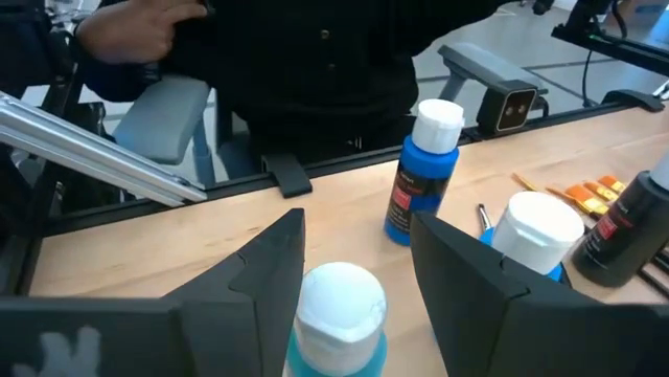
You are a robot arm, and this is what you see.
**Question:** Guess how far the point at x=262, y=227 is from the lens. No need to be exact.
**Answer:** ~25cm

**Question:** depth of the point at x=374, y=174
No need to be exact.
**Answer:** ~30cm

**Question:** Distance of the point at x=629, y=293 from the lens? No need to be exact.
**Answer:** ~22cm

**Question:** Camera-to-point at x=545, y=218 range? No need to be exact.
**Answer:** ~16cm

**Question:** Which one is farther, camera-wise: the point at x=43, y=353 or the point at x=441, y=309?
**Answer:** the point at x=441, y=309

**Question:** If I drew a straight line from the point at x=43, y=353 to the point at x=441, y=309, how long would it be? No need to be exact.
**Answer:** ~8cm

